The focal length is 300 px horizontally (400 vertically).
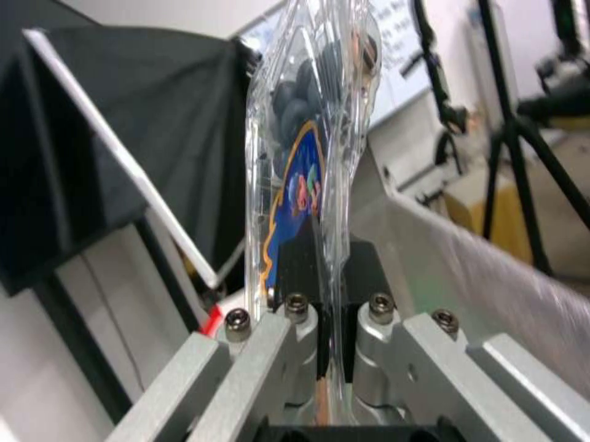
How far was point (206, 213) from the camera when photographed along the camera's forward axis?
2.796 feet

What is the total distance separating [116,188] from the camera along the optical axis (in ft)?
2.87

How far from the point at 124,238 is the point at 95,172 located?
0.881 ft

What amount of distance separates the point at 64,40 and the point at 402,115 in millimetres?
2293

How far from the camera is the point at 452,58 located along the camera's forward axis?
2335 mm

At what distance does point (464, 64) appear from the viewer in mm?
2350

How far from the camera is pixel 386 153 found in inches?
100.29

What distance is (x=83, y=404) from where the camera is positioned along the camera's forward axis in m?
0.78

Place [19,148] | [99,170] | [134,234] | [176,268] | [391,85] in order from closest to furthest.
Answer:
[19,148]
[99,170]
[134,234]
[176,268]
[391,85]

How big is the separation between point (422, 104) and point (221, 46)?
2057 millimetres

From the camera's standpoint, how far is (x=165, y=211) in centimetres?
80.3

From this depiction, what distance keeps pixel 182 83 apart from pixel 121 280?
0.52 meters

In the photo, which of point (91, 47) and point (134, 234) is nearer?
point (91, 47)

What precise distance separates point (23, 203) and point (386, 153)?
2.38 metres

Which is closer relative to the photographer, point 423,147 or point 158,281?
point 158,281

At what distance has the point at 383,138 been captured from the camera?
2516 mm

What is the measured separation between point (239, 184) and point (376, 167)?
1887 millimetres

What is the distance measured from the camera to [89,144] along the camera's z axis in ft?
2.74

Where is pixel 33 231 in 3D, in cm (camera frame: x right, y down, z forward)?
(-57.2, 1.7, 64.3)

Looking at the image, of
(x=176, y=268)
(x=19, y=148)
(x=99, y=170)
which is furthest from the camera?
(x=176, y=268)

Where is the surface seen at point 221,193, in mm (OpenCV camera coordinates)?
(-218, -62, 872)

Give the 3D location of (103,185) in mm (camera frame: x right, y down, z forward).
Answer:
(-545, -77, 838)

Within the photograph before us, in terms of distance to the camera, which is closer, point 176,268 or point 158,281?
point 158,281
